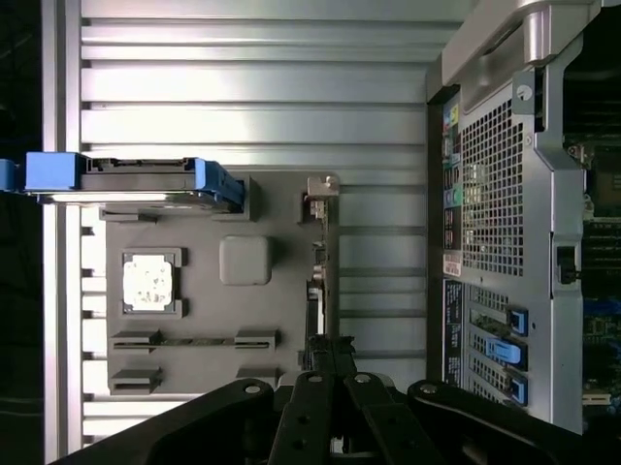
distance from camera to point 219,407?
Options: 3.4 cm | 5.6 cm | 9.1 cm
9.1 cm
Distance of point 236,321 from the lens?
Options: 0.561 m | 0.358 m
0.358 m
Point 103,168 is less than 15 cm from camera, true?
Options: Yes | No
No
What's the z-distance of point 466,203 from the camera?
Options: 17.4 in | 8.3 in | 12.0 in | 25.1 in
12.0 in
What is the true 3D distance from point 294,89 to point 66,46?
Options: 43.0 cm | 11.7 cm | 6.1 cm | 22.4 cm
22.4 cm
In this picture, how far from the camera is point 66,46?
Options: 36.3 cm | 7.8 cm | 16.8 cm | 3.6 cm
36.3 cm
